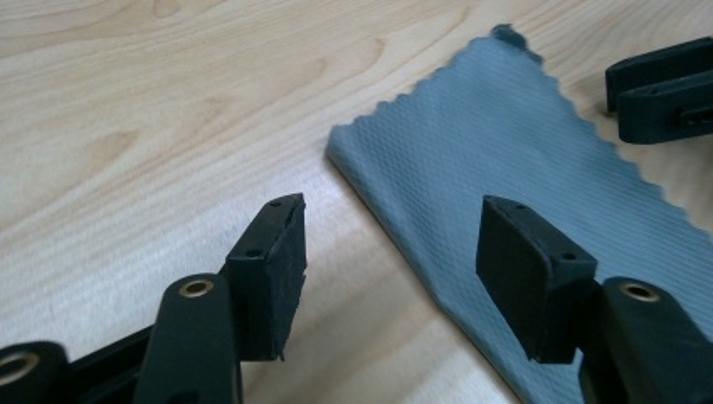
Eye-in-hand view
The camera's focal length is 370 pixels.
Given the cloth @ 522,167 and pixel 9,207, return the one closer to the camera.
pixel 9,207

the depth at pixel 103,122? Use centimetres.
13.0

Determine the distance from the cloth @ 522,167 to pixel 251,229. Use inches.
5.0

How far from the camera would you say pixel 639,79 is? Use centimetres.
17.0

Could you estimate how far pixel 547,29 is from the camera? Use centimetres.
21.1

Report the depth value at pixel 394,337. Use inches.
4.6

